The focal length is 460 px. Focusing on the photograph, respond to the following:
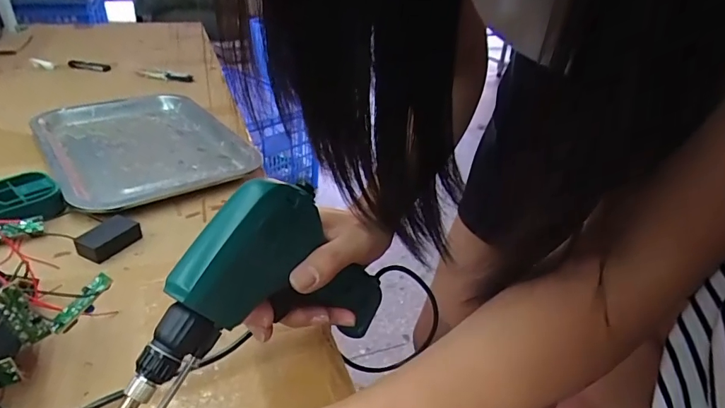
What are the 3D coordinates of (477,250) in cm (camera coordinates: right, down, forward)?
(15.8, 6.5, 62.9)

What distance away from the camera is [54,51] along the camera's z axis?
108.9 centimetres

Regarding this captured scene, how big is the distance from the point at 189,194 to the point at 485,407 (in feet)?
1.237

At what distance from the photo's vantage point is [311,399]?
30.5 cm

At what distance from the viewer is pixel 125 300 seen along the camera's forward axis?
0.368 m

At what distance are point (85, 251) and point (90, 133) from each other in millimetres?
294

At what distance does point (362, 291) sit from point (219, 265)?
14.0 centimetres

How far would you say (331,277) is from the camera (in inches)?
10.84

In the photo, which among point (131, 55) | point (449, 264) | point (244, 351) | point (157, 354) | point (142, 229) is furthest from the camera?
point (131, 55)

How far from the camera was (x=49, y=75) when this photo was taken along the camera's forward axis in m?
0.875

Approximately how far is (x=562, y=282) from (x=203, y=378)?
0.776 feet

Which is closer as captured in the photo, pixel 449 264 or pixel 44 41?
pixel 449 264

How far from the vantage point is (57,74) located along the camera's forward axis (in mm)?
880

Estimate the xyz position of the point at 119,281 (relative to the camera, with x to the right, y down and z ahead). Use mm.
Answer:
(-205, 65, 386)

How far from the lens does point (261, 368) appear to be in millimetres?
321

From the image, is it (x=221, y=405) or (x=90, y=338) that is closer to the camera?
(x=221, y=405)

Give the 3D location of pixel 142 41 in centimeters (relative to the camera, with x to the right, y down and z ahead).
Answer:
(-50.7, -37.5, 105.1)

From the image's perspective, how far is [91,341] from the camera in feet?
1.081

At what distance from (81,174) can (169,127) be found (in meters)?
0.158

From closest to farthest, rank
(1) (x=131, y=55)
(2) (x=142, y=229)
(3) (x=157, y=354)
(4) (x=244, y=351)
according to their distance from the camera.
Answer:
(3) (x=157, y=354) → (4) (x=244, y=351) → (2) (x=142, y=229) → (1) (x=131, y=55)

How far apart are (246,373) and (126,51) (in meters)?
1.012

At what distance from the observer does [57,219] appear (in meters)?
0.434

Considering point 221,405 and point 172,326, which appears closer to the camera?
point 172,326
